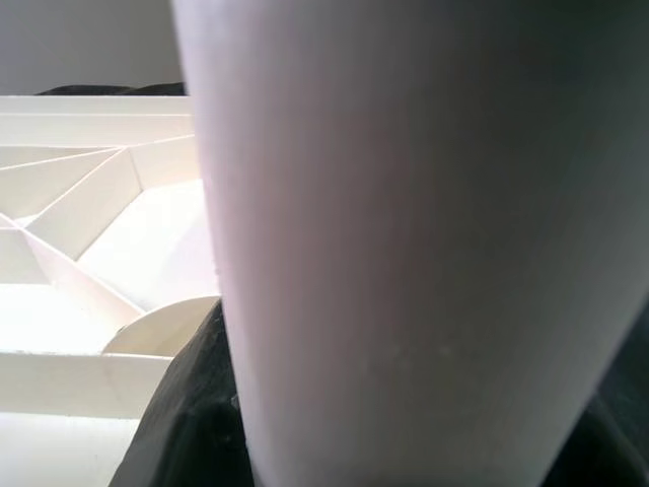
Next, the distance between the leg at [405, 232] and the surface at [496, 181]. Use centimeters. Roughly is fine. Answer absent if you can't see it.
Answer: 1 cm
